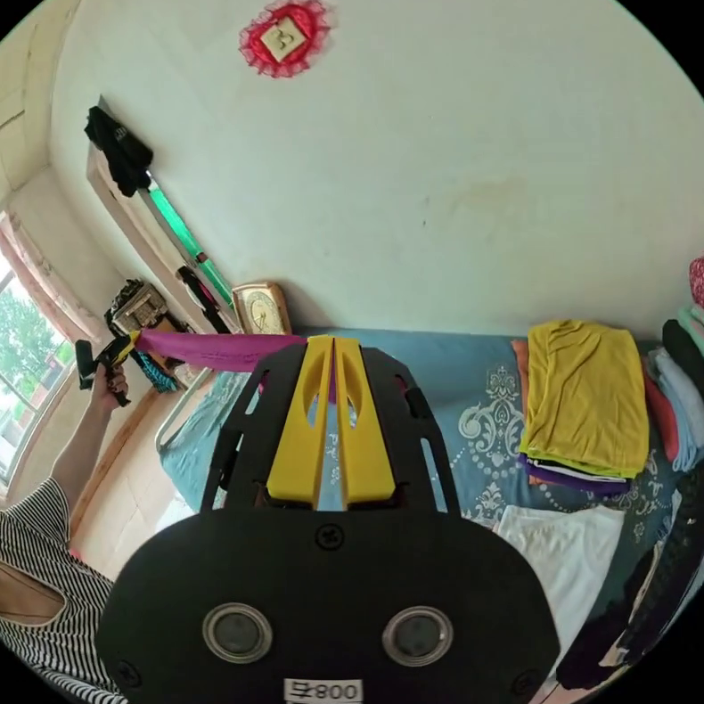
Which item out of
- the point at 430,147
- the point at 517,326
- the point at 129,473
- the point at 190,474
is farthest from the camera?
the point at 129,473

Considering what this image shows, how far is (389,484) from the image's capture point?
6.3 centimetres

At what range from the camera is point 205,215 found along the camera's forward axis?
101.3 centimetres

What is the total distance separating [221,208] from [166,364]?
7.448 ft

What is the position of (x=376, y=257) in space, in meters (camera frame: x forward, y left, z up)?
(0.843, -0.090, 0.334)

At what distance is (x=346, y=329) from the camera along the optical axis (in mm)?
1214

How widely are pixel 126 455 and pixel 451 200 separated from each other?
3990mm

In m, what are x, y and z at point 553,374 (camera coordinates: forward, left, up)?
(0.488, -0.486, -0.056)

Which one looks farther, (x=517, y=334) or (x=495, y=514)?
(x=517, y=334)

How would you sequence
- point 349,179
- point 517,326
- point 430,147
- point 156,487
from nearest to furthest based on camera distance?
point 430,147 < point 349,179 < point 517,326 < point 156,487

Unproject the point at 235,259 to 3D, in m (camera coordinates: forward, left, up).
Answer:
(1.200, 0.626, 0.501)

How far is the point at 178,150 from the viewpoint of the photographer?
72.3 centimetres

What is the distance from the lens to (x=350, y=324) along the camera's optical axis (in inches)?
46.94

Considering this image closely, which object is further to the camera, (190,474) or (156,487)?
(156,487)

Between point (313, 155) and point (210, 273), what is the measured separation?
1.086 metres

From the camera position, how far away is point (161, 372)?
239.0 cm

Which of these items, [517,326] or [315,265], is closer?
[517,326]

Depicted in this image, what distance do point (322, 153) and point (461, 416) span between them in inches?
35.76

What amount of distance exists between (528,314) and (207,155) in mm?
1366

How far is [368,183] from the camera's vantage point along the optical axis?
0.642 metres

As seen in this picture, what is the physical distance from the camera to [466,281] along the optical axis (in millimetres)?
751

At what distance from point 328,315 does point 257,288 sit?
40.2 cm

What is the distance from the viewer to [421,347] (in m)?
0.958
